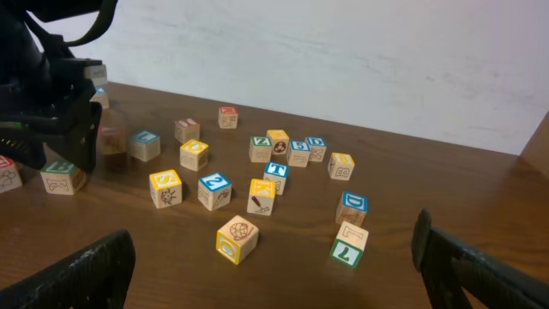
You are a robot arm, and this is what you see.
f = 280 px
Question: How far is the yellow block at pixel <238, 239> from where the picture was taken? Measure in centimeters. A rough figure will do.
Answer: Maybe 27 centimeters.

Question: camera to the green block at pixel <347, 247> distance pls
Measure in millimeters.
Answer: About 289 millimeters from the camera.

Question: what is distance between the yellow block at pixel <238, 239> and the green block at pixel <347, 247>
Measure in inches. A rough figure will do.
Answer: About 5 inches apart.

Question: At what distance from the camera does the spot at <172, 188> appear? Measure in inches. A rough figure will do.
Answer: I'd say 12 inches.

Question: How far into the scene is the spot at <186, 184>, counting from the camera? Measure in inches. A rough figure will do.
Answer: The camera is 14 inches from the spot at <186, 184>.

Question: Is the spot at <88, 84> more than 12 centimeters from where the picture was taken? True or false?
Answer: True

